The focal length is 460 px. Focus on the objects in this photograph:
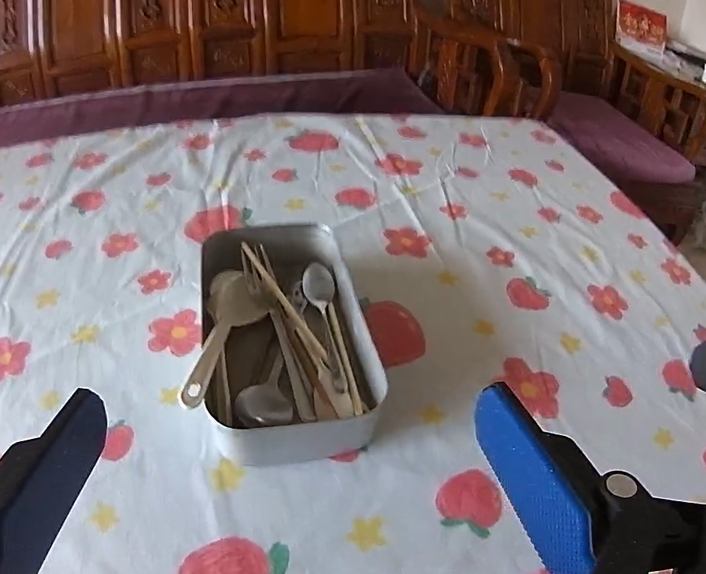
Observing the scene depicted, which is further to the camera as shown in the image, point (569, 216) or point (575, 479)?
point (569, 216)

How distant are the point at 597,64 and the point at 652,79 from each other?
0.255 meters

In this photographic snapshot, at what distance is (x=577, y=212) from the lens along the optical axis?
23.69 inches

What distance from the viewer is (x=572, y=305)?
1.509ft

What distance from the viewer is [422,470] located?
31.5 centimetres

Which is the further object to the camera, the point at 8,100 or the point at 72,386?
the point at 8,100

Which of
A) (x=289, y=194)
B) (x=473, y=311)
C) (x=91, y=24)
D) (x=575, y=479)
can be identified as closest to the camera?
(x=575, y=479)

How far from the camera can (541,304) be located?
0.456 metres

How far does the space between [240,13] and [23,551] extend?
1.399 meters

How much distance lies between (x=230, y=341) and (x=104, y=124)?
2.891ft

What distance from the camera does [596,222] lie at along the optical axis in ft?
1.936

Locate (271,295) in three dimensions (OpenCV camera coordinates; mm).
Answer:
(-70, 7, 399)

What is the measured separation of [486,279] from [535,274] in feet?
0.215

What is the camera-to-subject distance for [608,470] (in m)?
0.318

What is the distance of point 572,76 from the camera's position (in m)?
1.420

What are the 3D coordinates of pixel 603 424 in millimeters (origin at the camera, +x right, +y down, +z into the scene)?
(223, 121, 351)

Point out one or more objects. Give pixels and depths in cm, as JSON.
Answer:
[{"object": "table", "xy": [443, 538], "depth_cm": 27.7}, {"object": "metal tray", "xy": [220, 250], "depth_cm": 40.8}, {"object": "ladle", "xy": [217, 344], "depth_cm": 31.1}]

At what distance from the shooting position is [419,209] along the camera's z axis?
56.1 centimetres
